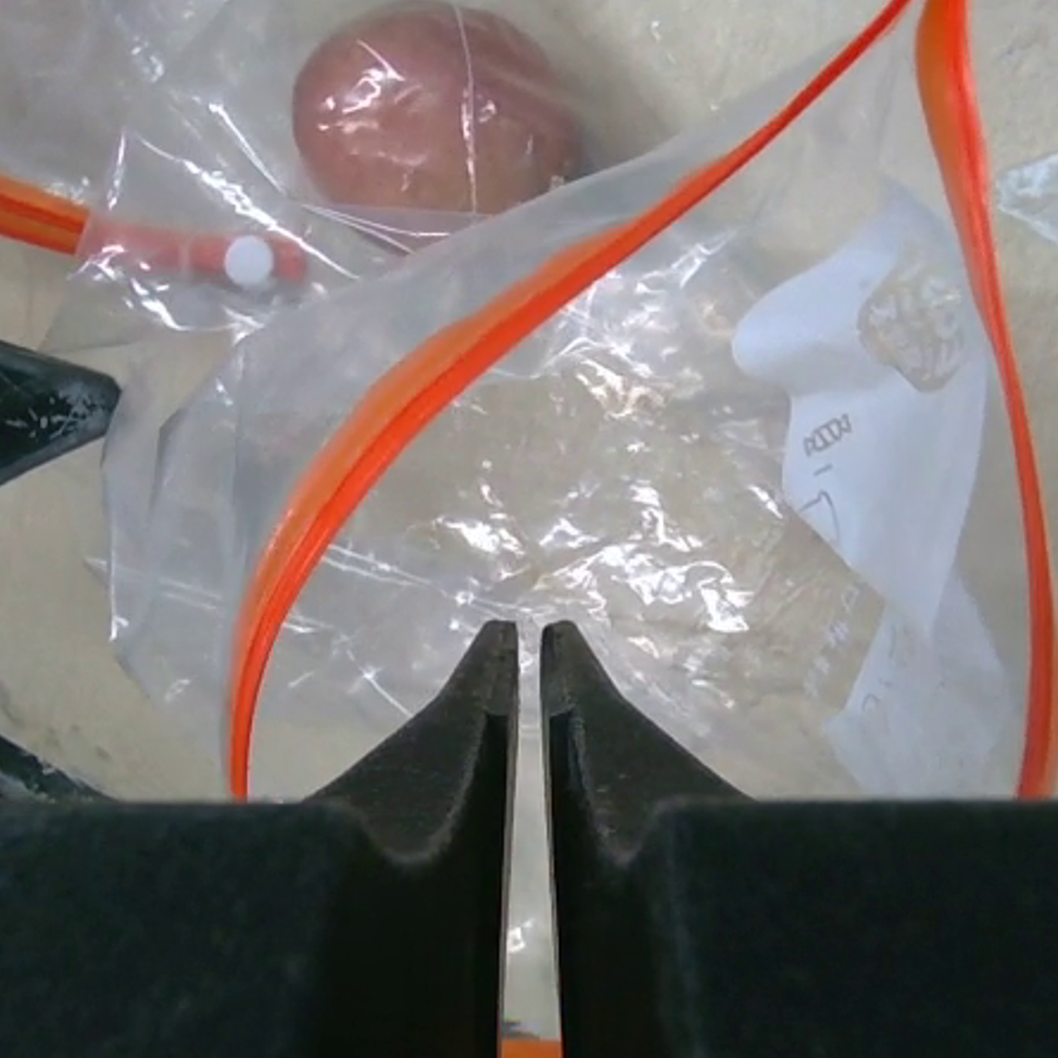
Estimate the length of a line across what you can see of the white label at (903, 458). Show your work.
Real size ~ 7.2 cm
Edges: (828, 257), (948, 577)
Apparent size = sqrt((948 - 828)**2 + (577 - 257)**2) = 342 px
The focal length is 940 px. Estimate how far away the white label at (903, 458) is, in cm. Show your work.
Distance = focal length * real size / apparent size = 940 * 7.2 / 342 = 19.8 cm
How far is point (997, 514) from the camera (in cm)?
19.1
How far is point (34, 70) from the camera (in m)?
0.347
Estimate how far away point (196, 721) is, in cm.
34.6
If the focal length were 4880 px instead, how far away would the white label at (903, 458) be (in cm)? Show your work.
Distance = focal length * real size / apparent size = 4880 * 7.2 / 342 = 102.7 cm
